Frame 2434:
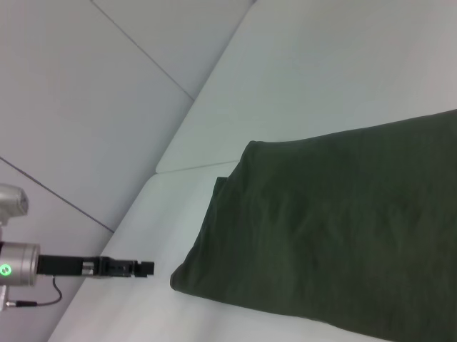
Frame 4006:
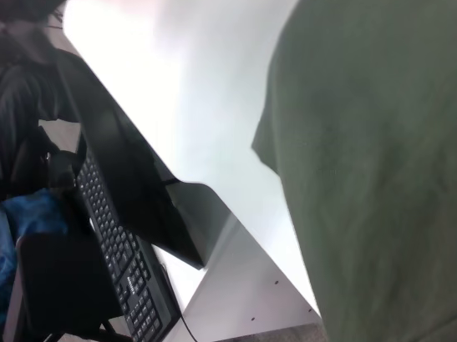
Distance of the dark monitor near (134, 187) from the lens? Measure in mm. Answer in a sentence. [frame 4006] It's roughly 730 millimeters from the lens.
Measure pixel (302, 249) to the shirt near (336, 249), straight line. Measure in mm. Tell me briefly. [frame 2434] Looks like 46 millimeters.
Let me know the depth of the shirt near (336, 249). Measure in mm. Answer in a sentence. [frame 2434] It's about 466 millimeters away.
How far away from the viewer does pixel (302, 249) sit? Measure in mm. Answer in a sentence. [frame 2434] The depth is 501 millimeters.
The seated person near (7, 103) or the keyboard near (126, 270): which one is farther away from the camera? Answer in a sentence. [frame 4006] The seated person, it's more distant.
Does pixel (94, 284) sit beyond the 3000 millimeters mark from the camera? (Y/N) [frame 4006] N
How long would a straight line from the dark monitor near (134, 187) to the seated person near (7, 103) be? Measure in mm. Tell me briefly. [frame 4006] About 1041 millimeters, straight-line.
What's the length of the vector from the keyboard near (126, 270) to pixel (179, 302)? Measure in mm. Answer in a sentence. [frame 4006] My estimate is 148 millimeters.
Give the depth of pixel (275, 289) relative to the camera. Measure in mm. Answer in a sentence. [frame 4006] The depth is 930 millimeters.
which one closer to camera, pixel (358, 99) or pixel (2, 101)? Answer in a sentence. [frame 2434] Pretty sure it's pixel (358, 99).
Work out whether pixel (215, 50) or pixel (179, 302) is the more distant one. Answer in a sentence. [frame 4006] The more distant is pixel (179, 302).
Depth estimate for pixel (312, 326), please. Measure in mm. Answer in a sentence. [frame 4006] Pixel (312, 326) sits about 1377 millimeters away.
